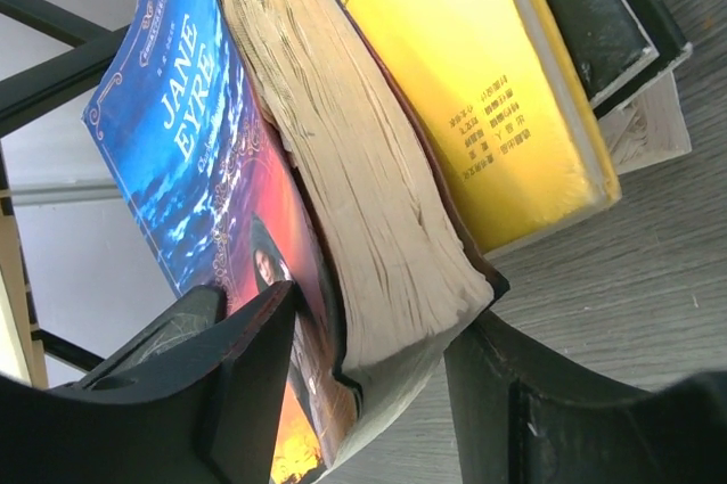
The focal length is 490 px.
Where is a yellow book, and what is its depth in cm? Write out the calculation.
Position in the image: (451, 14)
Edges: (413, 106), (555, 24)
Span in the image = sqrt((555 - 413)^2 + (106 - 24)^2) = 164 px
True span: about 3.8 cm
Depth = focal length * true span / span in the image = 490 * 3.8 / 164 = 11.4 cm
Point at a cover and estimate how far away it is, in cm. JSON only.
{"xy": [186, 139], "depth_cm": 19.9}
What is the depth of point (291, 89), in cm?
12.0
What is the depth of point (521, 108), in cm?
9.9
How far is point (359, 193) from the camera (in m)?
0.11
